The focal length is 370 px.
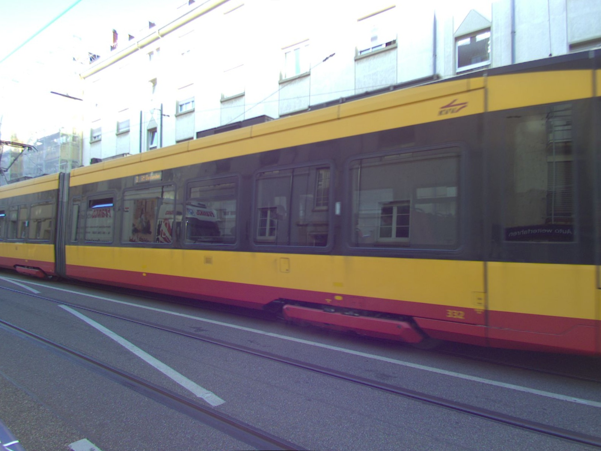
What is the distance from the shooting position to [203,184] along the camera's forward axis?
22.2ft

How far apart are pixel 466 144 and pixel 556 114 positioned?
828 millimetres

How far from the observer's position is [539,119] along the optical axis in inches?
153

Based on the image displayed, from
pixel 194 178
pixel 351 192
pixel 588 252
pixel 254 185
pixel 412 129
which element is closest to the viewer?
pixel 588 252

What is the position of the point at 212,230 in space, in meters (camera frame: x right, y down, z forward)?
(-1.60, 0.09, 6.74)

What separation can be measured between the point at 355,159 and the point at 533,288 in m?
2.44

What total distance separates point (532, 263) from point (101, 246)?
28.4 ft

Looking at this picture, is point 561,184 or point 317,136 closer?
point 561,184

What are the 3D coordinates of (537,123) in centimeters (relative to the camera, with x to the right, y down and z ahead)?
(239, -101, 394)

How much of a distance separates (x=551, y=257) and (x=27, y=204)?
14023 millimetres

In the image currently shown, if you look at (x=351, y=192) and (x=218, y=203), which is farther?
(x=351, y=192)

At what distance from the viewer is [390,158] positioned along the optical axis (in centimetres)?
473

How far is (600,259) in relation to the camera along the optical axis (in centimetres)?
369

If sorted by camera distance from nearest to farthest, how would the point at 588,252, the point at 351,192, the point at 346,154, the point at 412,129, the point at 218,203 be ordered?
the point at 588,252 → the point at 412,129 → the point at 346,154 → the point at 218,203 → the point at 351,192

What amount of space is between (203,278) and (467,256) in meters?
4.35

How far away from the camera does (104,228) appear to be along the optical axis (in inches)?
361

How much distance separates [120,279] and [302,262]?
508 cm

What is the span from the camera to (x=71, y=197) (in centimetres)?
1006

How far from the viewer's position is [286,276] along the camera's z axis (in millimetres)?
5590

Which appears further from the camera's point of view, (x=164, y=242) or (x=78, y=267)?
(x=78, y=267)

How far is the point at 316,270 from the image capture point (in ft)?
17.4

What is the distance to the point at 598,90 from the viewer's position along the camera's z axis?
3.65 m

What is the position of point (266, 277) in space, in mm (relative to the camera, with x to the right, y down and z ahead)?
(-542, 782, 5821)
